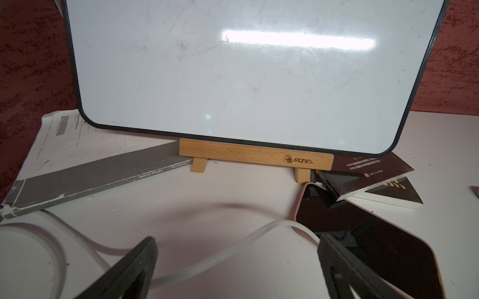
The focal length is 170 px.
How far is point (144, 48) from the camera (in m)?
0.193
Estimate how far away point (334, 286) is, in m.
0.082
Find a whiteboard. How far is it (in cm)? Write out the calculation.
Pixel: (181, 78)
Opposite edges: (74, 78), (421, 78)
Size in pixels = 421 - 74 = 347 px
True size: about 42.0 cm
Depth = focal length * true size / size in pixels = 170 * 42.0 / 347 = 20.6 cm
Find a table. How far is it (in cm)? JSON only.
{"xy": [181, 196], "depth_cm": 21.6}
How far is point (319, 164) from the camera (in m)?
0.209
